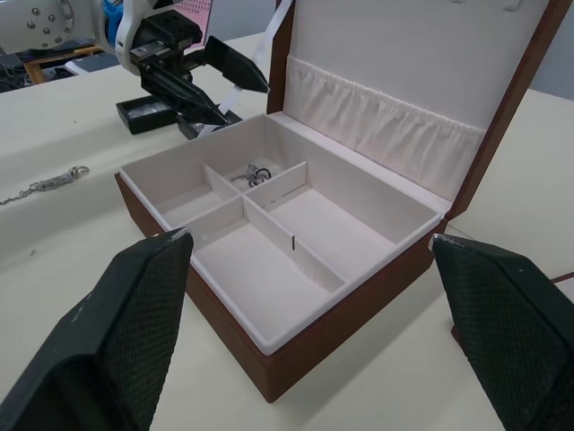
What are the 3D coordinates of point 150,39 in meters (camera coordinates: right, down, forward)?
(-0.116, -0.149, 0.291)

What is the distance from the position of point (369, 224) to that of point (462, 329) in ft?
0.75

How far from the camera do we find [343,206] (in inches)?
13.11

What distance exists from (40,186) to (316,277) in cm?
32.1

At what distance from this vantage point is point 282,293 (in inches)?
10.47

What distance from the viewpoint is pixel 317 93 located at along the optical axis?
1.120ft

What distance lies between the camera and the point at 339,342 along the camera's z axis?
0.774 feet

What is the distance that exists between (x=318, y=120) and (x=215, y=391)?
0.838 feet

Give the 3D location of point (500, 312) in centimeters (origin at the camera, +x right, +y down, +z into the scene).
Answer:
(4.5, 2.0, 7.3)

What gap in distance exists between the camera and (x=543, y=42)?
195 millimetres

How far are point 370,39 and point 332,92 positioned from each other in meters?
0.06

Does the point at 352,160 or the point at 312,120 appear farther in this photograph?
the point at 312,120

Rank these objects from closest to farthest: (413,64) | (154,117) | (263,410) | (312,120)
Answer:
1. (263,410)
2. (413,64)
3. (312,120)
4. (154,117)

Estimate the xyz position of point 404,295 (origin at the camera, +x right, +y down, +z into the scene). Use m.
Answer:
(0.091, 0.062, 0.270)

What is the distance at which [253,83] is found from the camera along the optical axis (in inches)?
13.16

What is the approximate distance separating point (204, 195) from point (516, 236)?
11.77 inches

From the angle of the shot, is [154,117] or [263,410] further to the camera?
[154,117]

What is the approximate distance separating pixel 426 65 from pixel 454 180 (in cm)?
8.8

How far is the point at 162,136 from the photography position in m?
0.46

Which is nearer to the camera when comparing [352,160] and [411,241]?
[411,241]

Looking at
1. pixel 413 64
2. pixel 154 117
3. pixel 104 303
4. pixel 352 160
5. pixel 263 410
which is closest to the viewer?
pixel 104 303

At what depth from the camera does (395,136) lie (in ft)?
0.95

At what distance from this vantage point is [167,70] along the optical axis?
293 mm
